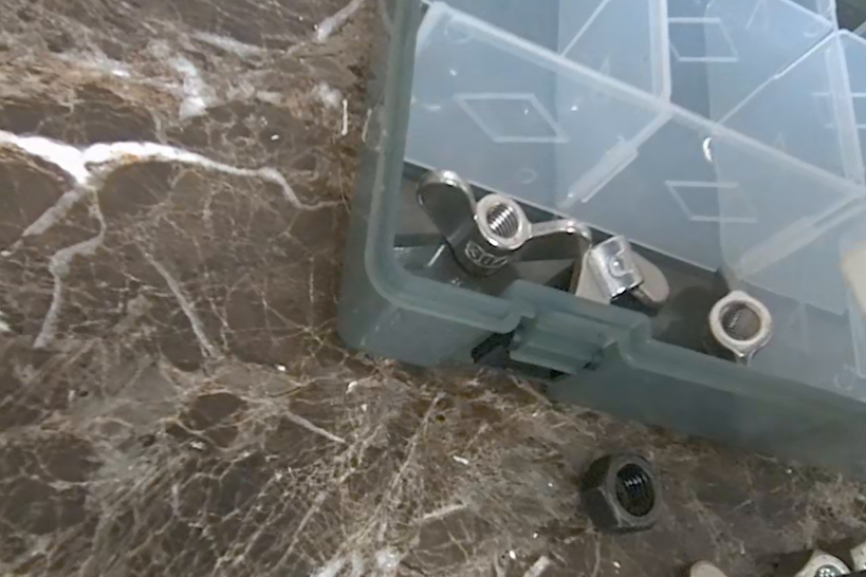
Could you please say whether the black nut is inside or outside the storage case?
Outside the case.
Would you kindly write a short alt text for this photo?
Wing nuts in a compartment of an organizer case on a brown surface with white veins.
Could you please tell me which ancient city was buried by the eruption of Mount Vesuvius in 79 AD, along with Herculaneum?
Pompeii was buried by that eruption.
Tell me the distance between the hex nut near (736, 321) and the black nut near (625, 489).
68 millimetres
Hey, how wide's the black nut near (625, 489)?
25 millimetres
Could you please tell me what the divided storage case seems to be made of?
It seems to be made of translucent plastic.
